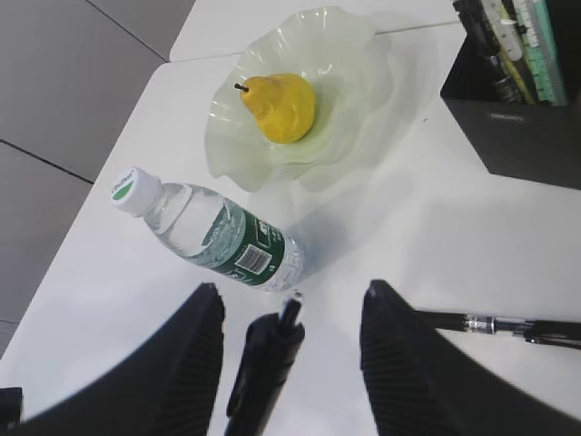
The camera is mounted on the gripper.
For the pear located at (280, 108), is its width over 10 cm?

nope

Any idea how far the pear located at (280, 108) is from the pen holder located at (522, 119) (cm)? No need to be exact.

~25 cm

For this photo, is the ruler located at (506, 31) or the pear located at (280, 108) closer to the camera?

the ruler

